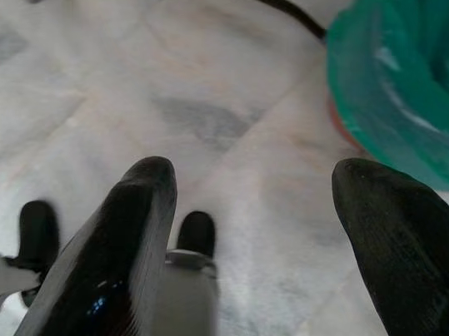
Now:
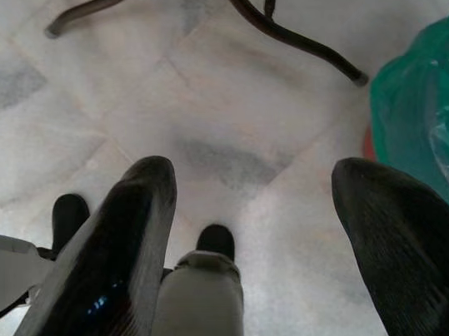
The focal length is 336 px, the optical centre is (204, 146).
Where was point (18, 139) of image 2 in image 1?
[0, 99]
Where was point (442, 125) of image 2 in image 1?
[387, 48]
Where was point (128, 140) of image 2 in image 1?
[107, 98]
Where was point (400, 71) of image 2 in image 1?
[352, 11]
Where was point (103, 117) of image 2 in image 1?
[83, 77]
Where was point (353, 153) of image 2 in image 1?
[320, 107]
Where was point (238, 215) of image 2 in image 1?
[213, 166]
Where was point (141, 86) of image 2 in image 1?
[119, 47]
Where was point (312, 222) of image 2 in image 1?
[282, 171]
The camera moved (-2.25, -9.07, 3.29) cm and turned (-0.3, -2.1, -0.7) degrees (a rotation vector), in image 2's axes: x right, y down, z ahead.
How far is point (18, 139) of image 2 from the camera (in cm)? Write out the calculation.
In image 1: (0, 99)
Lens distortion: small
Without the rotation = (0, 99) rotated by (0.3, 2.1, 0.7) degrees = (17, 96)
Disparity in y = 96 - 139 = -43 px
Pixels from centre = 96 - 146 = -50 px
Depth = (focal length * move down - pixels from centre * move ahead) / disparity = (336 * (-9.07) - (-50) * 3.29) / (-43) = (-3047.52 - (-164.5)) / (-43) = -2883.02 / (-43) = 67.0 cm
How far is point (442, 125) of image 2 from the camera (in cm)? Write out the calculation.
In image 1: (387, 48)
Lens distortion: small
Without the rotation = (387, 48) rotated by (0.3, 2.1, 0.7) degrees = (405, 46)
Disparity in y = 46 - 125 = -79 px
Pixels from centre = 46 - 146 = -100 px
Depth = (focal length * move down - pixels from centre * move ahead) / disparity = (336 * (-9.07) - (-100) * 3.29) / (-79) = (-3047.52 - (-329)) / (-79) = -2718.52 / (-79) = 34.4 cm
